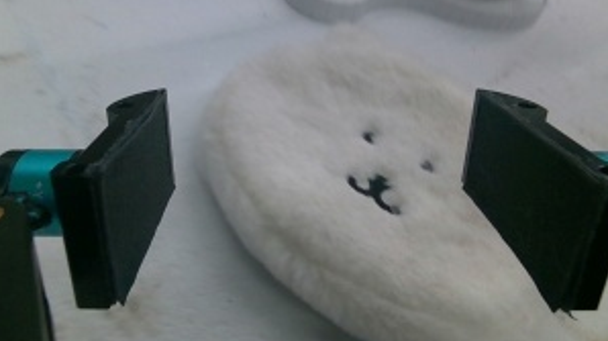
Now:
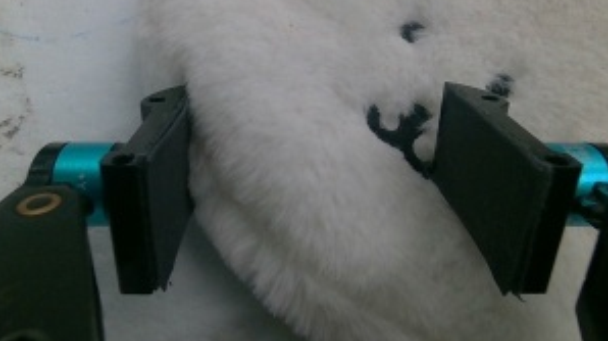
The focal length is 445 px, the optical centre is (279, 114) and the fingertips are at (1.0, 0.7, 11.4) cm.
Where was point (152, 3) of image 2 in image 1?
[213, 120]
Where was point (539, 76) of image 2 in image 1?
[447, 161]
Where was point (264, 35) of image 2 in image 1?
[280, 140]
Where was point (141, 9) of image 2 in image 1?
[205, 125]
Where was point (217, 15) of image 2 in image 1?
[254, 127]
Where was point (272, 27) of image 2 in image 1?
[285, 135]
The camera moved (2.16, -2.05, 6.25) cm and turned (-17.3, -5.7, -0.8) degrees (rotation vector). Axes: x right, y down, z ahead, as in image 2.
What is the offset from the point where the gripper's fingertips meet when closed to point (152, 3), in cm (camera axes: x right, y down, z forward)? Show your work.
Match in image 1: (213, 120)
Lens distortion: small
Corrected for the turn = (213, 120) rotated by (17.3, 5.7, 0.8) degrees = (257, -18)
Parallax in x = 257 − 152 = 105 px
Pixels from centre = 257 − 279 = -22 px
Depth = (focal length × move right − pixels from centre × move ahead) / parallax = (445 × 2.16 − (-22) × 6.25) / 105 = (961.2 − (-137.5)) / 105 = 1098.7 / 105 = 10.5 cm
Right of the camera = (x − centre x) × depth / focal length = (152 − 279) × 10.5 / 445 = -3.0 cm
Down from the camera = (y − centre y) × depth / focal length = (3 − 114) × 10.5 / 445 = -2.6 cm
From the fingertips = (right, down, depth) − fingertips = (-3.0, -2.6, 10.5) − (1.0, 0.7, 11.4) = (-4.0, -3.3, -0.9) cm
Is that point where the fingertips would close? no
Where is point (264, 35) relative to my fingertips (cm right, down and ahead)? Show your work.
Match in image 1: (280, 140)
Lens distortion: small
Corrected for the turn = (280, 140) rotated by (17.3, 5.7, 0.8) degrees = (326, 3)
Parallax in x = 326 − 264 = 62 px
Pixels from centre = 326 − 279 = 47 px
Depth = (focal length × move right − pixels from centre × move ahead) / parallax = (445 × 2.16 − 47 × 6.25) / 62 = (961.2 − 293.75) / 62 = 667.45 / 62 = 10.8 cm
Right of the camera = (x − centre x) × depth / focal length = (264 − 279) × 10.8 / 445 = -0.4 cm
Down from the camera = (y − centre y) × depth / focal length = (35 − 114) × 10.8 / 445 = -1.9 cm
From the fingertips = (right, down, depth) − fingertips = (-0.4, -1.9, 10.8) − (1.0, 0.7, 11.4) = (-1.4, -2.6, -0.6) cm
Is that point where the fingertips would close? no
